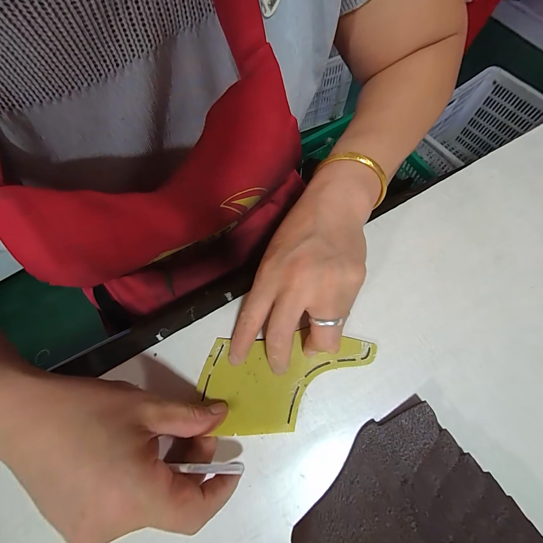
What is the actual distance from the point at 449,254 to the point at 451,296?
1.62 inches

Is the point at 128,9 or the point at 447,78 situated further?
the point at 447,78

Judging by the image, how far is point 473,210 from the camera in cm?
26.8

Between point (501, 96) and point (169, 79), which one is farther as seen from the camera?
point (501, 96)

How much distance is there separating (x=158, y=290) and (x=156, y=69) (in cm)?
23.1

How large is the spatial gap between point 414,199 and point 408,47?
0.129m

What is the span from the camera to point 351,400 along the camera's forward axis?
0.215 meters

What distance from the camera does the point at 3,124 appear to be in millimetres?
136

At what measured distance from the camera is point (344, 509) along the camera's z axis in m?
0.188

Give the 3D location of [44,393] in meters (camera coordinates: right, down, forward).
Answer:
(-0.128, 0.068, 0.150)

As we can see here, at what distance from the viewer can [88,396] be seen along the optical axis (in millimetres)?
153

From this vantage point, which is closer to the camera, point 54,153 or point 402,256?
point 54,153

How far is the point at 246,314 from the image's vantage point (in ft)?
0.677

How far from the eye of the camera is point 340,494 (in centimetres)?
19.3

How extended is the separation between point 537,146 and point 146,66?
384mm

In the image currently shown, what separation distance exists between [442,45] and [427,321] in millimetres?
239

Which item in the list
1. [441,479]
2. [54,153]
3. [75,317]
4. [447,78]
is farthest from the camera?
[75,317]

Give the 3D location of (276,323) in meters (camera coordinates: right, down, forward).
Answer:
(0.003, 0.036, 0.183)

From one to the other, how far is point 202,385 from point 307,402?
0.282 feet

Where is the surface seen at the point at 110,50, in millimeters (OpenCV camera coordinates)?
(-82, -112, 136)

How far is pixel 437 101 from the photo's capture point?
0.805ft

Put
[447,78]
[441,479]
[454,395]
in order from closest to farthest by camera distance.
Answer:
[441,479]
[454,395]
[447,78]

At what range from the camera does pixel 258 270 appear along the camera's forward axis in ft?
0.654
